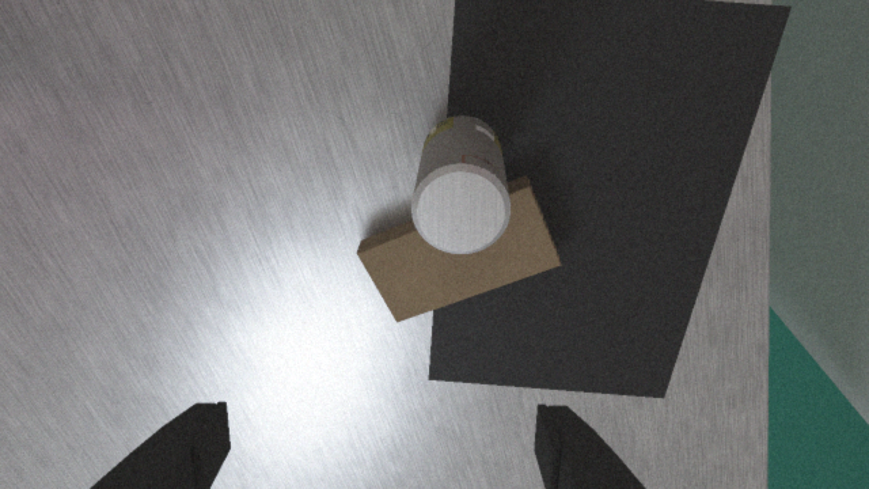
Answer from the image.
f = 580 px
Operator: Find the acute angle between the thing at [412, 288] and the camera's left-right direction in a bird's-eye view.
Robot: About 24°.
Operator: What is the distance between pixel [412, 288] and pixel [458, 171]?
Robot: About 7 inches.
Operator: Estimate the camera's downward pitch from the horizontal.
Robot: About 62°.
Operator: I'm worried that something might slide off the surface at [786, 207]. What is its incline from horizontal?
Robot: About 90°.
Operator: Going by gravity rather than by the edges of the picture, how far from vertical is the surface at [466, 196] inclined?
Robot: About 90°.
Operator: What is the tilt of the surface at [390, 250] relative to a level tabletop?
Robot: About 1°.
